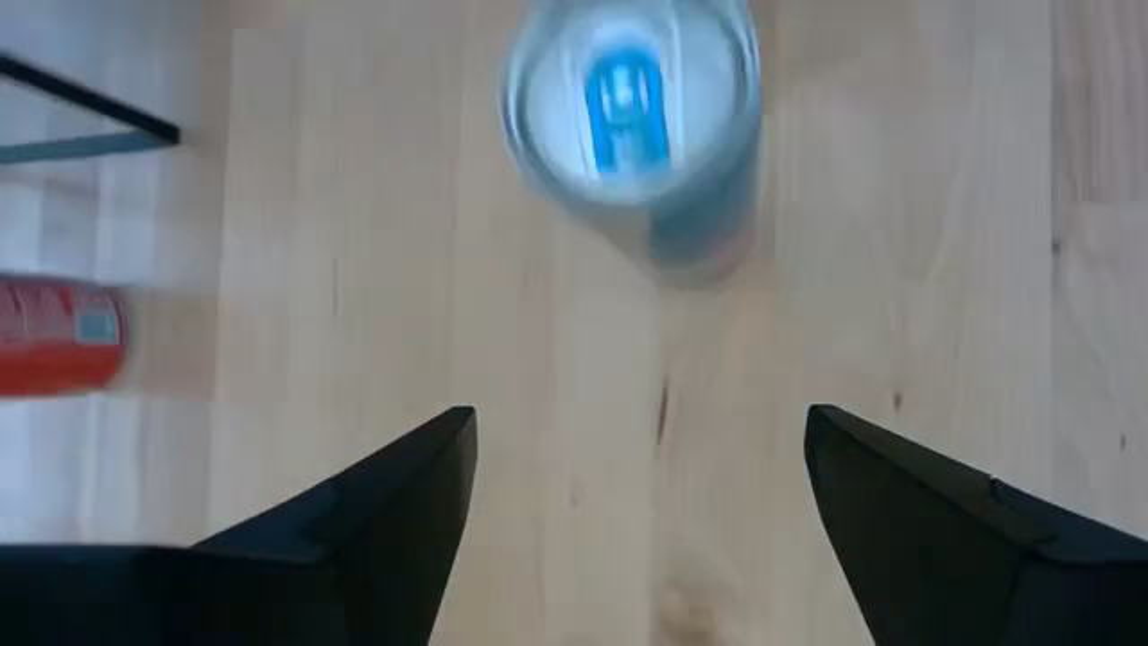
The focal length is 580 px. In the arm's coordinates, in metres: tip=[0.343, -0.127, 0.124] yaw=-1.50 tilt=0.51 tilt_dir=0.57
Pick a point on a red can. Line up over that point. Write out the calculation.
Red can: pixel (61, 314)
Going straight down, the gripper lands at: (689, 405)
Offset right in the picture ≈ -0.303 m
Offset up in the picture ≈ 0.044 m
Picture right, in the arm's axes = (cos(yaw), sin(yaw)) = (cos(-1.50), sin(-1.50)) = (0.071, -0.997)
Picture up, in the arm's axes = (-sin(yaw), cos(yaw)) = (0.997, 0.071)
Move = offset right * picture right + offset up * picture up = -0.303 * (0.071, -0.997) + 0.044 * (0.997, 0.071) = (0.022, 0.305) m
Target = tip + move = (0.343, -0.127) + (0.022, 0.305) = (0.365, 0.178) m
Distance to move = sqrt(0.022^2 + 0.305^2) = 0.306 m
Lined up to begin with (within 0.02 m)? 0.306 >= 0.02, so no
